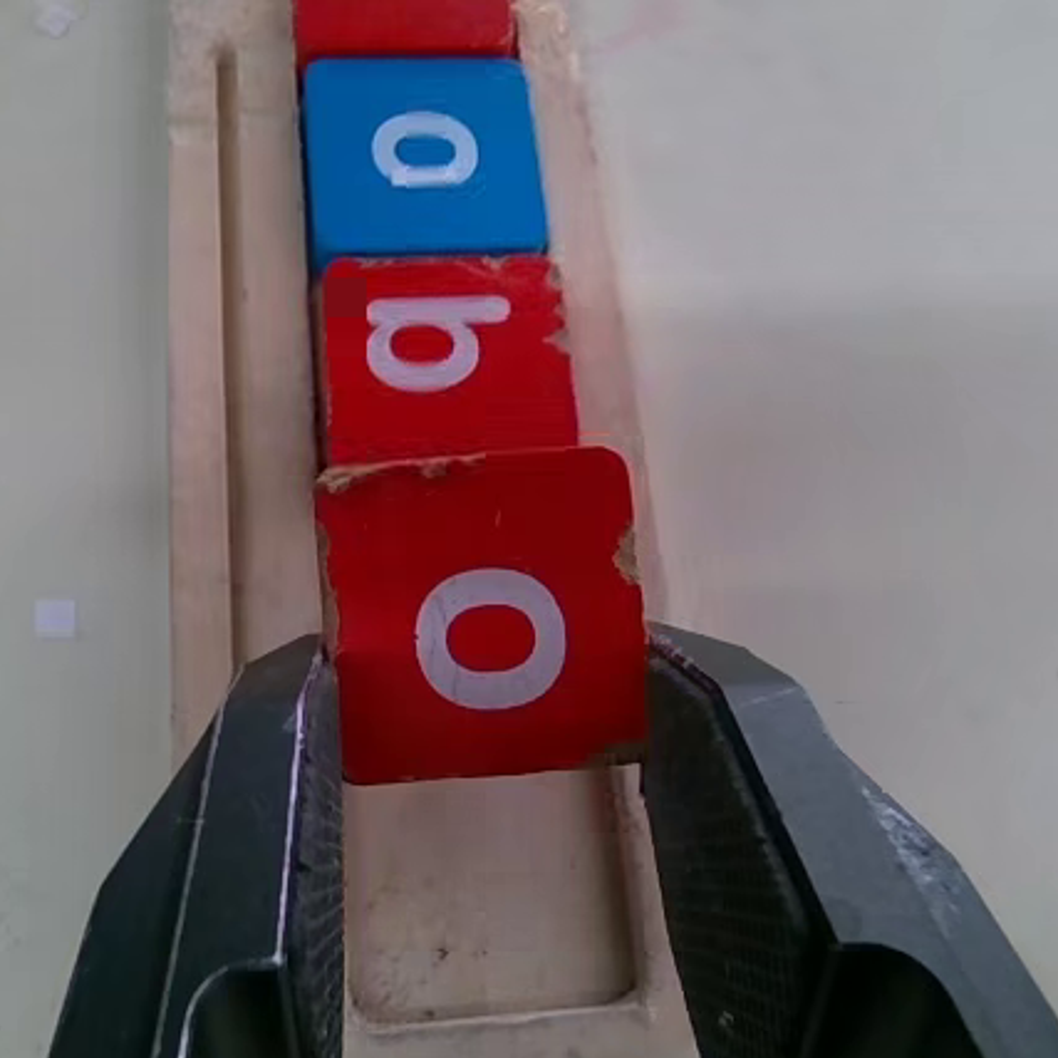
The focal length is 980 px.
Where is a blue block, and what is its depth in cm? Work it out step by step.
Location: (442, 122)
Endpoints: (308, 167), (537, 146)
Size in pixels = sqrt((537 - 308)^2 + (167 - 146)^2) = 230 px
Actual size: about 3.2 cm
Depth = focal length * actual size / size in pixels = 980 * 3.2 / 230 = 13.6 cm
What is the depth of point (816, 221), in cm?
14.6
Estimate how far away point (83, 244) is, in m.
0.137
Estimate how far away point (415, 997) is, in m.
0.108
